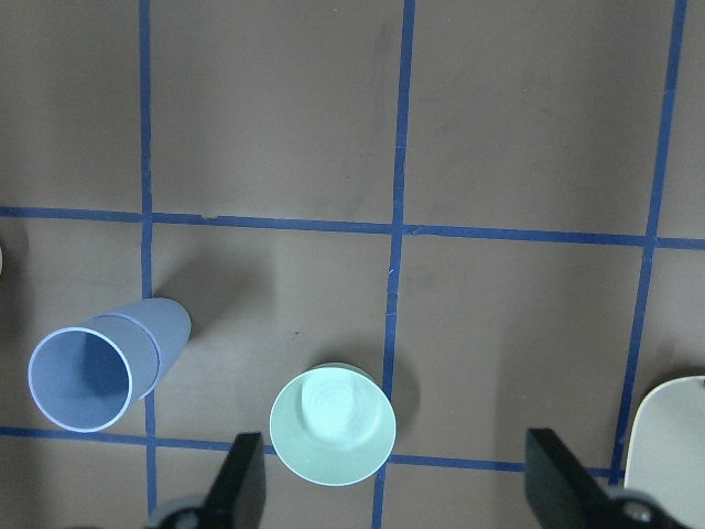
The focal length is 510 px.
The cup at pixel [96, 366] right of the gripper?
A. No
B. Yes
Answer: A. No
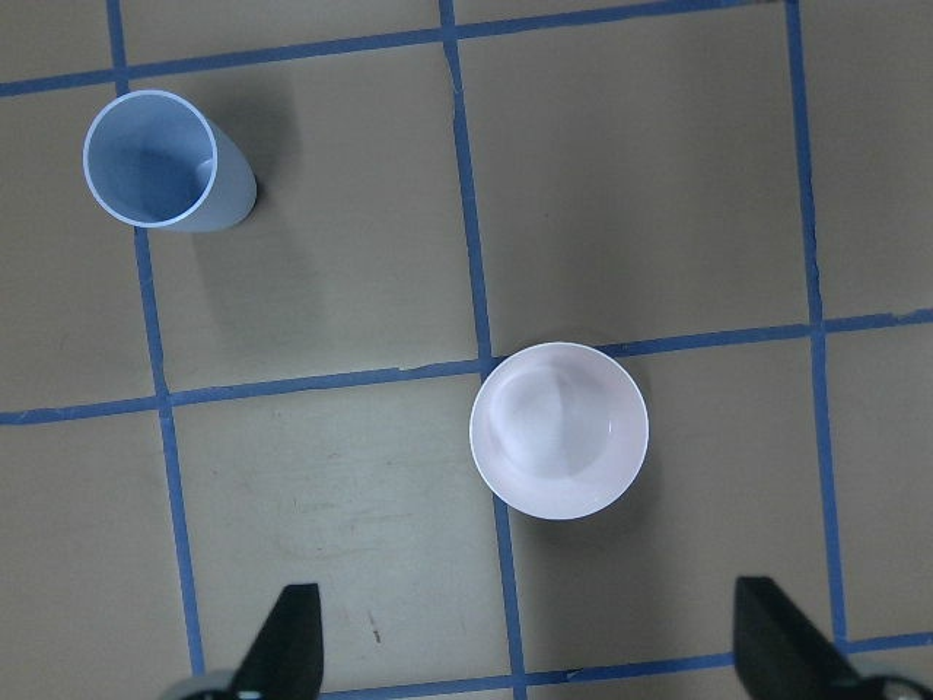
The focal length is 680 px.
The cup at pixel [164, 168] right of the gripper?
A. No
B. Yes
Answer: A. No
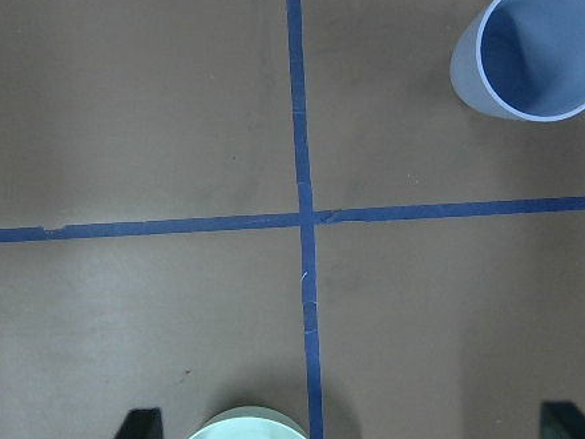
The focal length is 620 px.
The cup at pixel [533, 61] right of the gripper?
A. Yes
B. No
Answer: A. Yes
